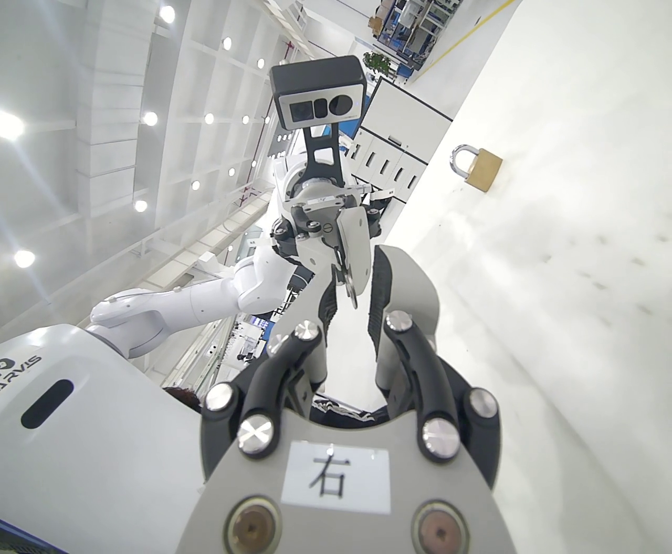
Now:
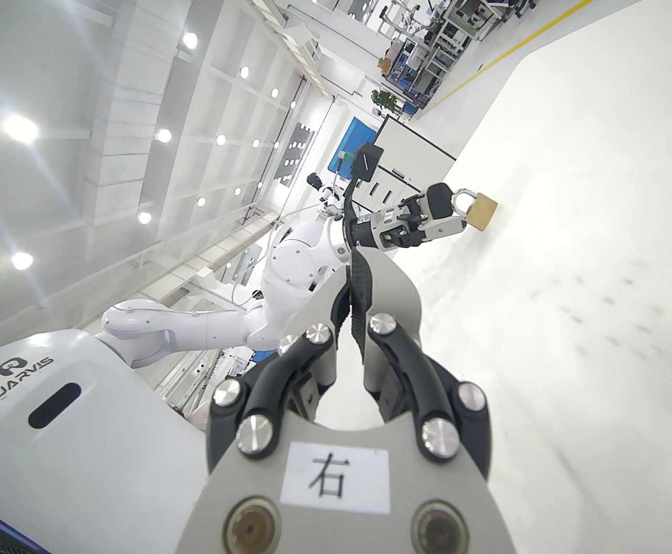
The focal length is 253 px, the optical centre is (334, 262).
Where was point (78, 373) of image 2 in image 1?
[69, 369]
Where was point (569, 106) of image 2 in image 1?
[579, 44]
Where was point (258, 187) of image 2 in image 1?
[252, 166]
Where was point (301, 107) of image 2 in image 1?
hidden
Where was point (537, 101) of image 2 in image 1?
[543, 42]
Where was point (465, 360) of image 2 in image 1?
[470, 334]
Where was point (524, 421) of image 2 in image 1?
[536, 401]
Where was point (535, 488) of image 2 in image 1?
[550, 477]
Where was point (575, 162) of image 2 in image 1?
[589, 104]
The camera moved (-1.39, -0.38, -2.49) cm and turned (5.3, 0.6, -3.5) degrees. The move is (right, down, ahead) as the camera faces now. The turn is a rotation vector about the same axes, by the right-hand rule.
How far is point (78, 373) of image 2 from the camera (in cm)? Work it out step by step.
In image 1: (69, 369)
Lens distortion: too large to triangulate
Depth ~ 35.2 cm
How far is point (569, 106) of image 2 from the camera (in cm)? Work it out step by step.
In image 1: (579, 44)
Lens distortion: too large to triangulate
Depth ~ 26.8 cm
